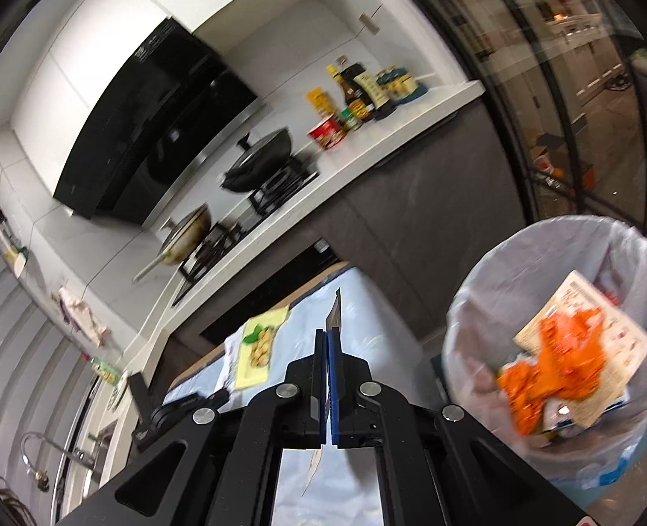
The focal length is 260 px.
Query: How much extra depth does the surface at (378, 164) have over the surface at (327, 347) in millimetres?
Result: 528 mm
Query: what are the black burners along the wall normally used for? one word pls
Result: Cooking
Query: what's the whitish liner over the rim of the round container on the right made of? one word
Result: Plastic
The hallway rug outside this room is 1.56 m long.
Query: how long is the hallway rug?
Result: The hallway rug is 1.56 m long.
Query: I want to know how far the dark wok located at (261, 161) is from the camera. [millimetres]
Result: 790 mm
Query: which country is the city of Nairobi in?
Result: Kenya
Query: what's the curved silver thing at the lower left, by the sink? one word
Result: Faucet
